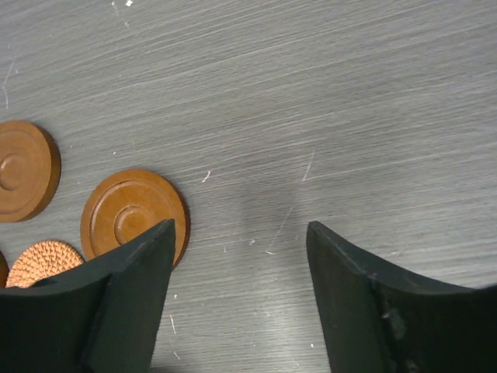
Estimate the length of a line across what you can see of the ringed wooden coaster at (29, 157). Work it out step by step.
True span ≈ 9.9 cm
Edges: (30, 123), (30, 217)
Span in pixels = 217 - 123 = 94 px
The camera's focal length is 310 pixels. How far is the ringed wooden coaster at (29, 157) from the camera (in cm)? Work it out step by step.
Depth = focal length · true span / span in pixels = 310 · 9.9 / 94 = 32.6 cm
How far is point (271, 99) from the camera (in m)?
0.27
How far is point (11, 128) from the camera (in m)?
0.32
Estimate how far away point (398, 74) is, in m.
0.25
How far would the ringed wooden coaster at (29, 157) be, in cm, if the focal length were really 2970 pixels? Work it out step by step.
Depth = focal length · true span / span in pixels = 2970 · 9.9 / 94 = 312.8 cm
